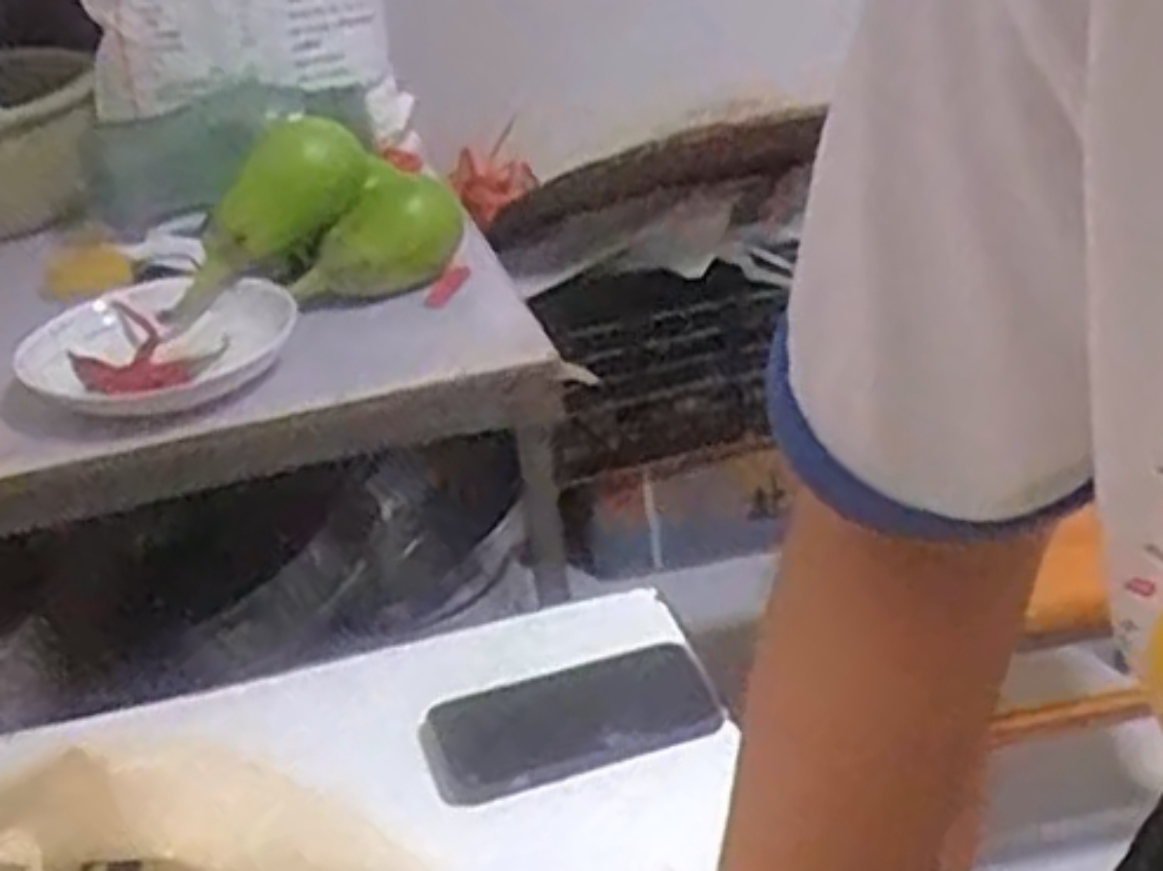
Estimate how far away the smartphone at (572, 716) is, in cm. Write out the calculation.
Edge pixels: (427, 764), (710, 684)
True size across the view ≈ 15.6 cm
Size in pixels = √((710 - 427)² + (764 - 684)²) = 294 px
Focal length ≈ 1420 px
Depth = focal length × true size / size in pixels = 1420 × 15.6 / 294 = 75.3 cm
